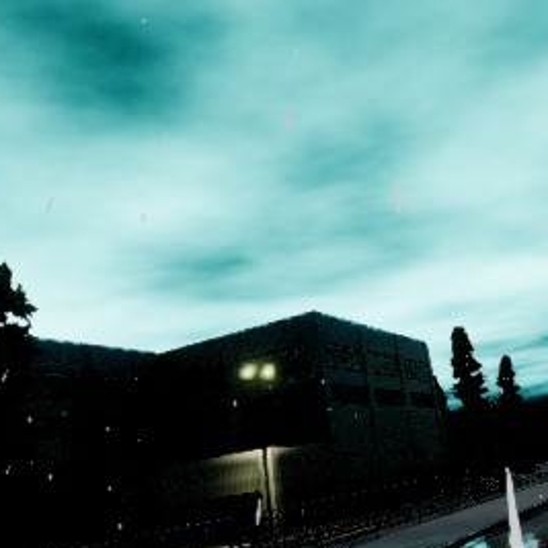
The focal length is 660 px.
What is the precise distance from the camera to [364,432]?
5544 cm

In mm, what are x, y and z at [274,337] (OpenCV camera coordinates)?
(451, 4857, 54846)

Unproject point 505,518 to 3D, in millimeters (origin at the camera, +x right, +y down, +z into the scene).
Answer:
(10810, 10936, 30541)

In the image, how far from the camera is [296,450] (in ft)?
152

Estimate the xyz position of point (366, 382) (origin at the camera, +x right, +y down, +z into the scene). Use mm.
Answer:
(8479, 9101, 57981)

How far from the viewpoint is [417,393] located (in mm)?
67446

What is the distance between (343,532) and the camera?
118 ft

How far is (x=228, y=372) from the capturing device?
5649 centimetres

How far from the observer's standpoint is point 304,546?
107ft

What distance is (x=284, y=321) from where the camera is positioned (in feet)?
179

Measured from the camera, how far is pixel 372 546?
28.1 meters

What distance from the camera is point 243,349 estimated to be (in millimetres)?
56375
